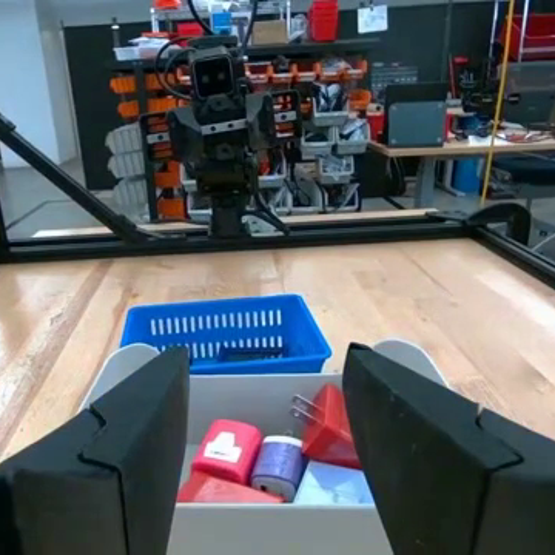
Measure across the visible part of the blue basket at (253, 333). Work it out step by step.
Actual size ≈ 15.4 cm
Edges: (122, 338), (321, 333)
Size in the image = sqrt((321 - 122)^2 + (338 - 333)^2) = 199 px
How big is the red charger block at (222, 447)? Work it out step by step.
Actual size ≈ 3.3 cm
Edges: (202, 442), (254, 456)
Size in the image = sqrt((254 - 202)^2 + (456 - 442)^2) = 54 px
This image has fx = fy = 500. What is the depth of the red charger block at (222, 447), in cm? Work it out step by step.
Distance = focal length * actual size / size in the image = 500 * 3.3 / 54 = 30.6 cm
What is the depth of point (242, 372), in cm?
33.7
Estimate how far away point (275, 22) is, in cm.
212.6
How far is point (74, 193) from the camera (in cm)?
71.3
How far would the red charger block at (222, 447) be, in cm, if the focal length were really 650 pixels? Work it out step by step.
Distance = focal length * actual size / size in the image = 650 * 3.3 / 54 = 39.7 cm
